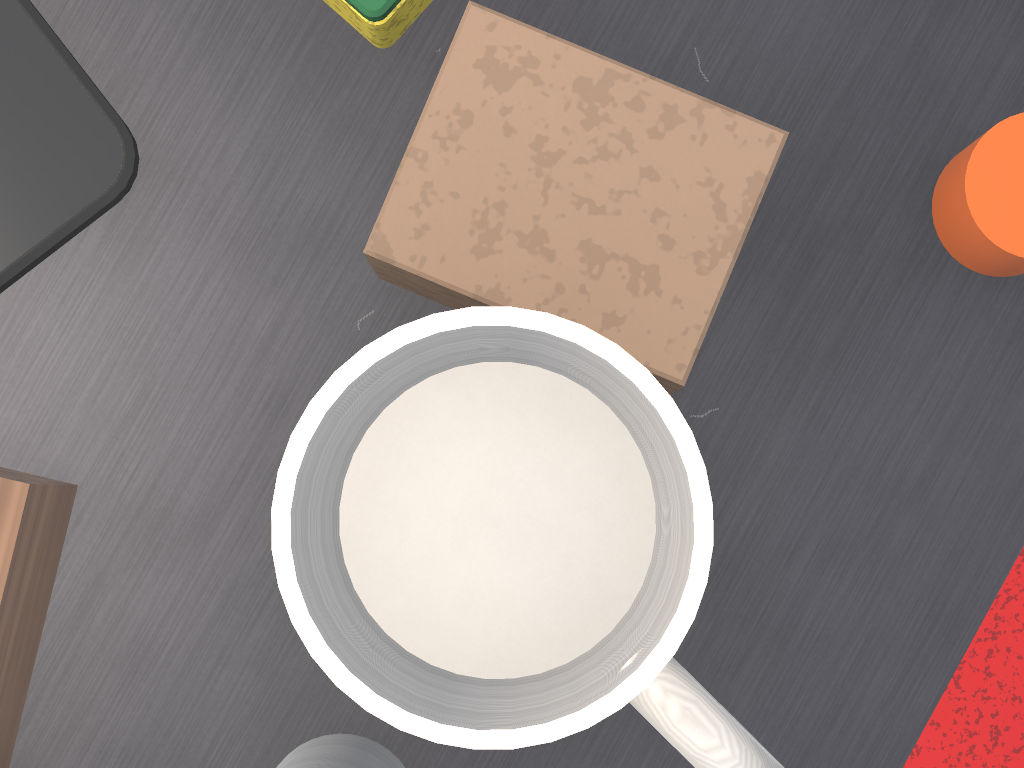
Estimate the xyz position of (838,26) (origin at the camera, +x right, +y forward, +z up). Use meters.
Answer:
(0.065, 0.438, 0.071)

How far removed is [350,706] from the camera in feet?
1.417

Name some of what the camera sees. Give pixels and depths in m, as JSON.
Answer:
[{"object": "box", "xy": [573, 192], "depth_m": 0.389}]

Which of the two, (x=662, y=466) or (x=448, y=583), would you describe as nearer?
(x=662, y=466)

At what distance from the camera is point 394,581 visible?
0.429 m

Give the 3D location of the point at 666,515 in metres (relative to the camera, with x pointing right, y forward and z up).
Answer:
(0.028, 0.398, -0.024)

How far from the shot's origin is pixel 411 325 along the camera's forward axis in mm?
339

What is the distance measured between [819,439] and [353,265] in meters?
0.098

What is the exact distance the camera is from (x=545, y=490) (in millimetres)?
430

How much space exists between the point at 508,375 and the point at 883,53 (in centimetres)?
9.9

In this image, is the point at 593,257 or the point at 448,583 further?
the point at 448,583

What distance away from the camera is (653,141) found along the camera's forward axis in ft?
1.277

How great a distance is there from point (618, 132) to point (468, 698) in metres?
0.103

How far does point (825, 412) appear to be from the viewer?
0.434 metres

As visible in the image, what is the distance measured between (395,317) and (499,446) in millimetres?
33

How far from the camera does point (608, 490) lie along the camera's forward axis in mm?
430

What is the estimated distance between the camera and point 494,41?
39.0 centimetres
